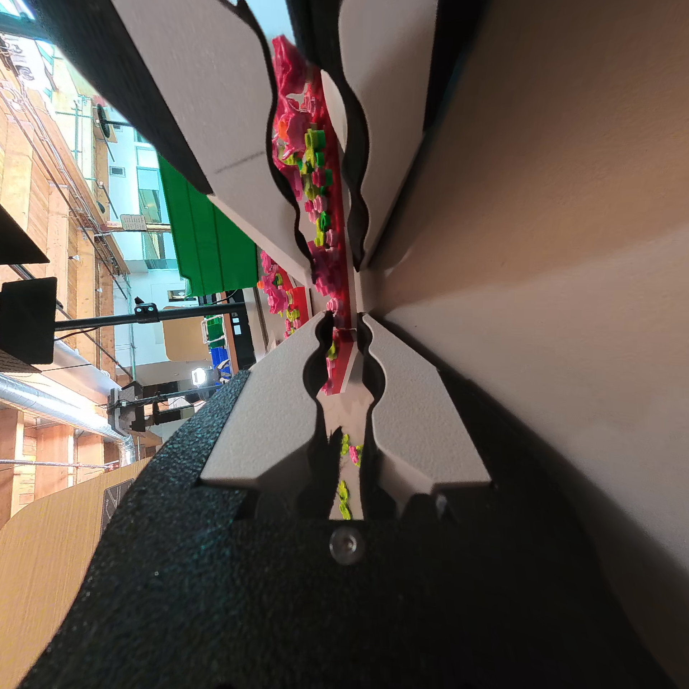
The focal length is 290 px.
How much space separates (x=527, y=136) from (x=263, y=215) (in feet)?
0.25

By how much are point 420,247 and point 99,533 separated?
1.730 ft

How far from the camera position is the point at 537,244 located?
7.1 cm

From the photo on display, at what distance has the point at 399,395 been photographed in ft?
0.28

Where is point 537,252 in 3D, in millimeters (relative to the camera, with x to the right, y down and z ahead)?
(47, -23, 71)

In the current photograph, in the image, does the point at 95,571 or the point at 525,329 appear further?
the point at 525,329

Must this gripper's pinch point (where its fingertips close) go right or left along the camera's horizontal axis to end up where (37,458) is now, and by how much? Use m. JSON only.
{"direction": "left", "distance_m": 4.450}

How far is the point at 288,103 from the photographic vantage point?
0.430 feet

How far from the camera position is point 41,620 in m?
0.33

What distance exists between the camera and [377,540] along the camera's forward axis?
0.05 metres

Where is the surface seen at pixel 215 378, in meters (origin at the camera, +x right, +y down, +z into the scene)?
(-0.791, 0.208, 1.773)

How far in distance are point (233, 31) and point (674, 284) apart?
99mm

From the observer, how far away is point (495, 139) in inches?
3.01

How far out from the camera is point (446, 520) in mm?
61

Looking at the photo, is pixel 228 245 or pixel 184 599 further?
pixel 228 245

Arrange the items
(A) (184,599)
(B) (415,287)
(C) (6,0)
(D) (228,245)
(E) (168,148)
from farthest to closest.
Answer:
(C) (6,0)
(D) (228,245)
(B) (415,287)
(E) (168,148)
(A) (184,599)

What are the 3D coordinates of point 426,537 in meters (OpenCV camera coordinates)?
(0.014, 0.034, 0.051)

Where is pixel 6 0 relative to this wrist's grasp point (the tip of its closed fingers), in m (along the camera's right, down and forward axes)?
(-4.468, -4.533, 3.674)

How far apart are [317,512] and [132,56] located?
4.26 inches

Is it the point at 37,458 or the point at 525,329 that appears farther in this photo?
the point at 37,458

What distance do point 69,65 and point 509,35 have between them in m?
7.93

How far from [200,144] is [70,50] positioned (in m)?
0.03

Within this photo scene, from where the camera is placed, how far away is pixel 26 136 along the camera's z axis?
4.42 m

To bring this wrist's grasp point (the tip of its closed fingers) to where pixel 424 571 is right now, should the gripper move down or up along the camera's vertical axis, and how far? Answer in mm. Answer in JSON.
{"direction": "down", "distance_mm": 52}

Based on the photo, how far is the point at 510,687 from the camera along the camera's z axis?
0.04m

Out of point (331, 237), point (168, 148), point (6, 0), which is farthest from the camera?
point (6, 0)

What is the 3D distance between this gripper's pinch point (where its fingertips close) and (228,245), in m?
0.31
